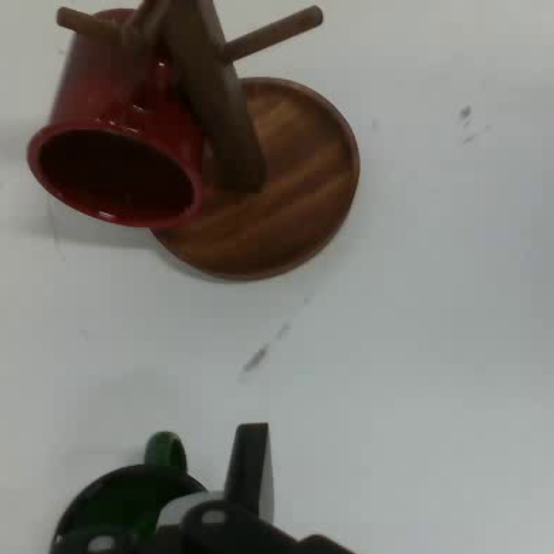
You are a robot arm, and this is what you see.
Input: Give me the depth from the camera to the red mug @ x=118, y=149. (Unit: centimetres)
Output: Its depth is about 55.0 centimetres.
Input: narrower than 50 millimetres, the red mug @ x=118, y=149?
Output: no
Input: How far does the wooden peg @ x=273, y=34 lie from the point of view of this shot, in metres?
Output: I'd say 0.413 metres.
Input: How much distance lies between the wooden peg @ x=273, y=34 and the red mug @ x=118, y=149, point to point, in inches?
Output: 6.9 inches
